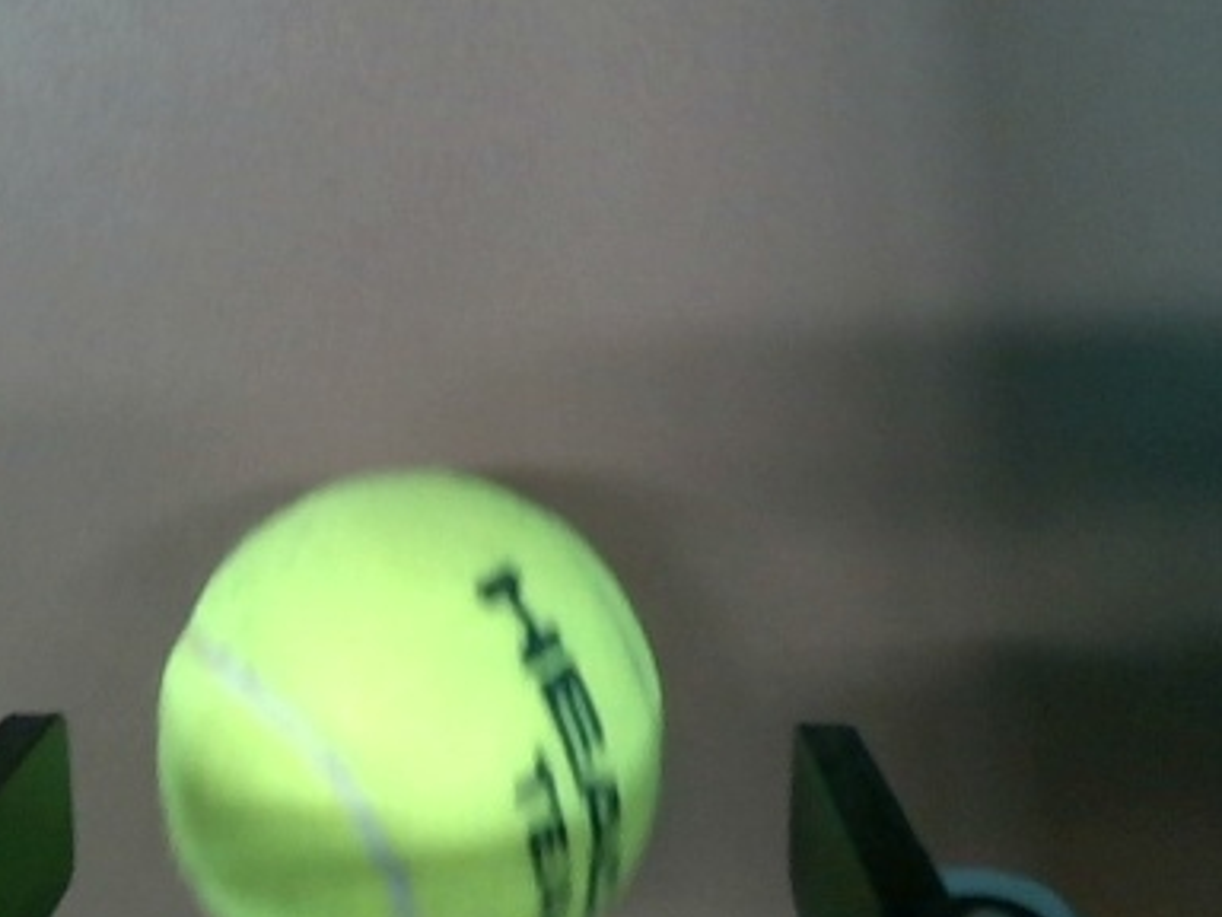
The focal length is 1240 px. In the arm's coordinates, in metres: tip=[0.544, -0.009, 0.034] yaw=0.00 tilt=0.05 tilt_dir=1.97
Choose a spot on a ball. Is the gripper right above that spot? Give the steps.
Ball: pixel (412, 730)
Going straight down, the gripper lands at: (442, 752)
Gap right in the image ≈ 0.000 m
Gap up in the image ≈ 0.015 m
Image right, in the arm's axes = (cos(yaw), sin(yaw)) = (cos(0.00), sin(0.00)) = (1.000, 0.000)
Image up, in the arm's axes = (-sin(yaw), cos(yaw)) = (0.000, 1.000)
Move = gap right · image right + gap up · image up = 0.000 · (1.000, 0.000) + 0.015 · (0.000, 1.000) = (0.000, 0.015) m
Goal = tip + move = (0.544, -0.009) + (0.000, 0.015) = (0.544, 0.006) m
Length of the move = √(0.000² + 0.015²) = 0.015 m
Lined up (within 0.02 m)? 0.015 < 0.02, so yes
